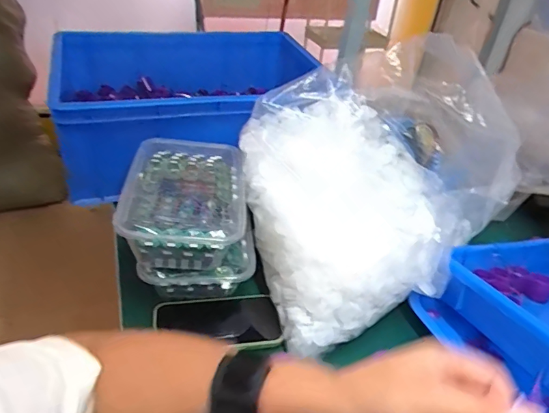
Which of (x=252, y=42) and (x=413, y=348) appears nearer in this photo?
(x=413, y=348)

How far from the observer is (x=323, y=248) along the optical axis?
0.506 m

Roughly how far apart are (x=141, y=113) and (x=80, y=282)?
1.537m

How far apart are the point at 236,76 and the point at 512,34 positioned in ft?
5.946

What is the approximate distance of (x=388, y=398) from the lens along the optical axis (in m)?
0.263

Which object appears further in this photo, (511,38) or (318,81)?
(511,38)

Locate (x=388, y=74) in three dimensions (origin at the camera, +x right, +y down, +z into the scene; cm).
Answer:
(17.0, -19.5, 66.6)

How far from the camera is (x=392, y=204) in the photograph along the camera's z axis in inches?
21.89

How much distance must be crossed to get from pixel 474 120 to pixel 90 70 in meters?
0.684

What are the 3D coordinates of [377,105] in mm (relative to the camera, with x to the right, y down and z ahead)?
(160, -155, 691)

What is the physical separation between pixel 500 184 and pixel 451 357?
1.203 ft

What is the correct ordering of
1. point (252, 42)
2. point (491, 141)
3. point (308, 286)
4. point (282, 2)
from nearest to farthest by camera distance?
point (308, 286) → point (491, 141) → point (252, 42) → point (282, 2)

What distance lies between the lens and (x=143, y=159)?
1.941 ft

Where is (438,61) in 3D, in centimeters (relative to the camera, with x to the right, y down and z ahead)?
(22.5, -19.9, 61.5)

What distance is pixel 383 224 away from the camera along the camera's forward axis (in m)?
0.538

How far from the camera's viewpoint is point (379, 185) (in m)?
0.579

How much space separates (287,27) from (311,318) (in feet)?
6.863

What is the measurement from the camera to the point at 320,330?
0.505m

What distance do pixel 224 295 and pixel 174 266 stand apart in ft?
0.279

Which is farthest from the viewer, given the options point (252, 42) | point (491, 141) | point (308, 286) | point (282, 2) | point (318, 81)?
point (282, 2)

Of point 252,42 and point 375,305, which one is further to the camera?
point 252,42

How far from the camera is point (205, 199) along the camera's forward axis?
543 millimetres

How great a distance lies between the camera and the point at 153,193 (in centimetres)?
54.1
